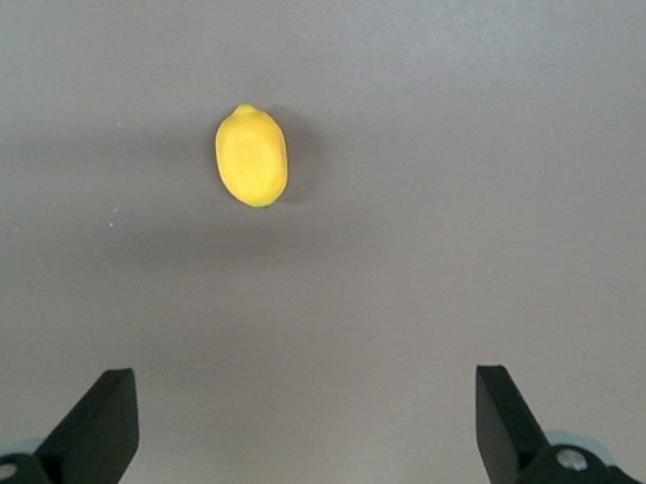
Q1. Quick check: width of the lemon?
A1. 2 inches.

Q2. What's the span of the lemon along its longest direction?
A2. 3 inches.

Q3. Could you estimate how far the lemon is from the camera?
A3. 19 inches.

